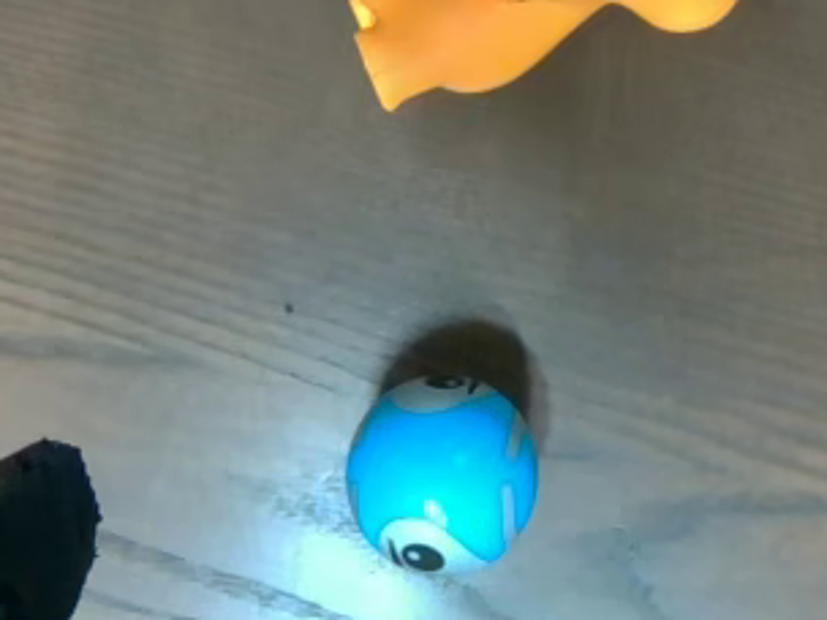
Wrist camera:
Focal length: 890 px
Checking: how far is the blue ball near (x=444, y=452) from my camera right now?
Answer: ~25.2 centimeters.
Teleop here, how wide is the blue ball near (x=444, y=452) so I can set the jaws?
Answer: ~5.7 centimeters.
